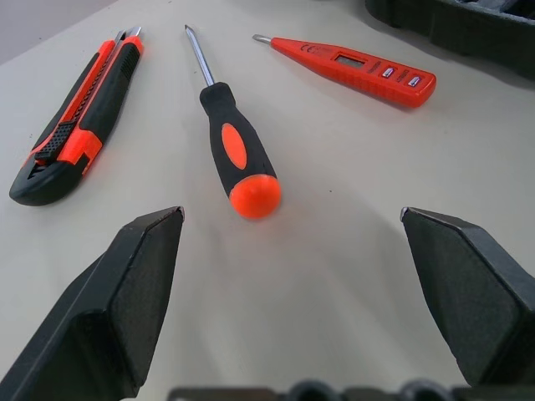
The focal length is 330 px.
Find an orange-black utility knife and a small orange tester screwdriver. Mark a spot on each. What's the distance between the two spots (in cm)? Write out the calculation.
Orange-black utility knife: at (71, 141), depth ≈ 17.8 cm
Small orange tester screwdriver: at (396, 83), depth ≈ 14.8 cm
Offset across the image ≈ 16.7 cm
Depth offset = 17.8 − 14.8 = 3.0 cm
Total distance = √(offset across the image² + depth offset²) = √(16.7² + 3.0²) = 17.0 cm
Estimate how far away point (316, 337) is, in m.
0.11
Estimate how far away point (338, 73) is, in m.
0.17
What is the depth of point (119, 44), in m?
0.23
